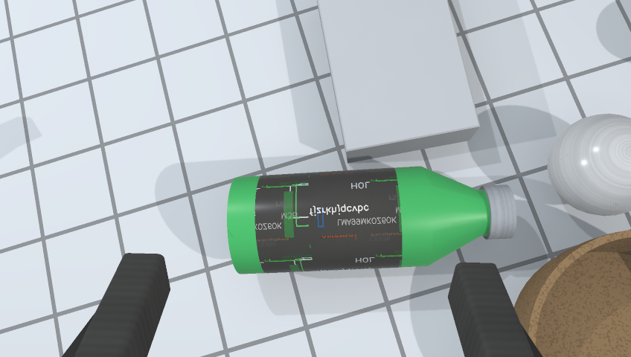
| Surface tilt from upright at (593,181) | 41° |
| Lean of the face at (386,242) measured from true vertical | 56° |
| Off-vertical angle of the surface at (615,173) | 65° |
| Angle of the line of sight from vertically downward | 13° |
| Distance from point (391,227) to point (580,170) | 10.5 centimetres |
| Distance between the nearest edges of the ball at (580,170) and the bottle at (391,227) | 2.7 centimetres |
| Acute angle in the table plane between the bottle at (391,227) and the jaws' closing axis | 4° |
